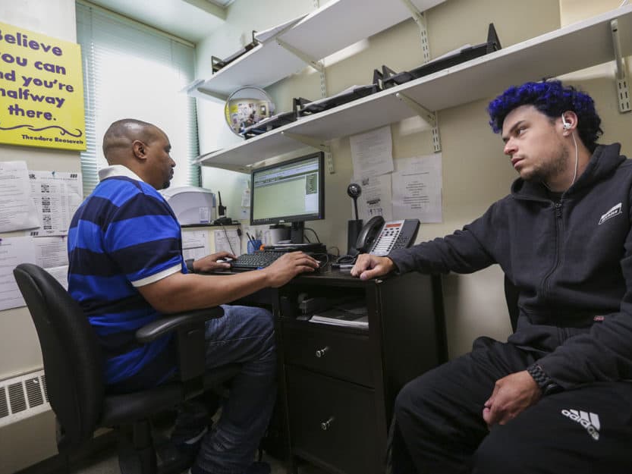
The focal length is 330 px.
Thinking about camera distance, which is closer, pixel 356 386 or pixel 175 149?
pixel 356 386

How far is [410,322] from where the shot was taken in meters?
1.18

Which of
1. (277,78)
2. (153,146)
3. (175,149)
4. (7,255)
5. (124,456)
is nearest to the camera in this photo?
(124,456)

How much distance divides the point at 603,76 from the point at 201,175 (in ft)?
8.02

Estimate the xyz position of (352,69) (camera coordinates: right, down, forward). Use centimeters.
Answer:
(19, -89, 174)

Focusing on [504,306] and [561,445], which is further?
[504,306]

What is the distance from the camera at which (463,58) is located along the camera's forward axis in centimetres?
111

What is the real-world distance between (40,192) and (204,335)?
4.33ft

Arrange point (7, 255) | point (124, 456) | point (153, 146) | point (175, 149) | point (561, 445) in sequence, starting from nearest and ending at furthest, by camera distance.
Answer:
point (561, 445), point (124, 456), point (153, 146), point (7, 255), point (175, 149)

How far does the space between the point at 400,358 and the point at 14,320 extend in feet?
5.89

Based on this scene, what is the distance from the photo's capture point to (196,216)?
7.15 feet

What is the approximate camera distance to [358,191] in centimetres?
157

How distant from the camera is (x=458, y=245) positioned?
114 centimetres

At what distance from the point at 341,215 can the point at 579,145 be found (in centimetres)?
107

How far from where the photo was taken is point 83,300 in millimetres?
988

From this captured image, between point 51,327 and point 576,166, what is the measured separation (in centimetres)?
147

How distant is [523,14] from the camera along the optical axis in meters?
1.25

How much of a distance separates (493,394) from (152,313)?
98cm

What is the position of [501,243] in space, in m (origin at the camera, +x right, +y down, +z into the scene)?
(0.60, 0.02, 1.06)

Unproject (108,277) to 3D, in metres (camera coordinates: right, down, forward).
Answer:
(-0.61, 0.12, 0.97)

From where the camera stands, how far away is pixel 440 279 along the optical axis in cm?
144

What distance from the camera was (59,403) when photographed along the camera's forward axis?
0.88m

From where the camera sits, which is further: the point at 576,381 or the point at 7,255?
the point at 7,255
